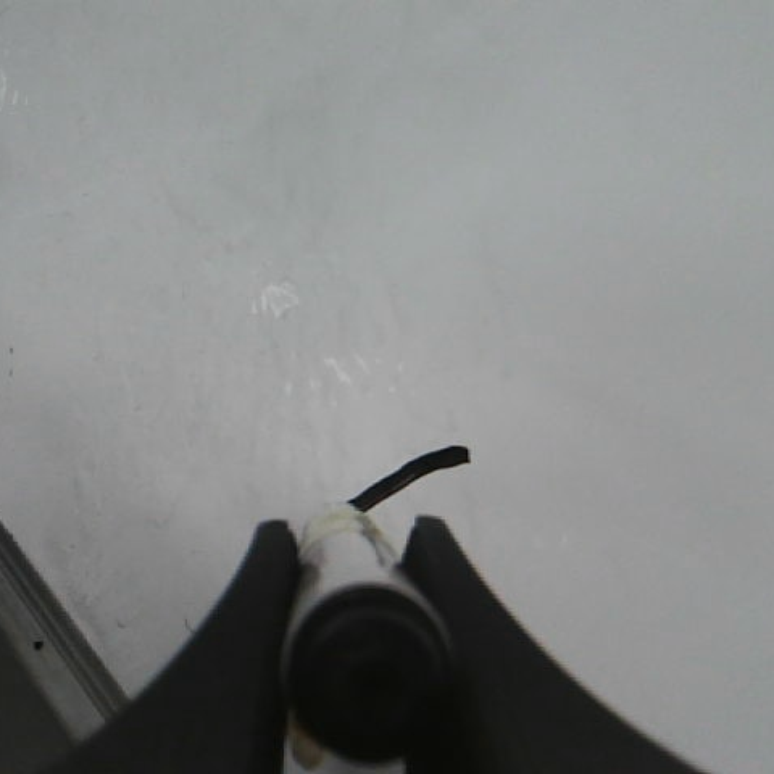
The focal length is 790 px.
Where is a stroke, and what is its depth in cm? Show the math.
Position in the image: (410, 476)
Edges: (349, 504), (469, 448)
Apparent size = sqrt((469 - 349)^2 + (504 - 448)^2) = 132 px
Actual size: about 3.3 cm
Distance = focal length * actual size / apparent size = 790 * 3.3 / 132 = 19.8 cm
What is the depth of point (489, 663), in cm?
7.7
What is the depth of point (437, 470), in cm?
18.6
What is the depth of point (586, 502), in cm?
16.9
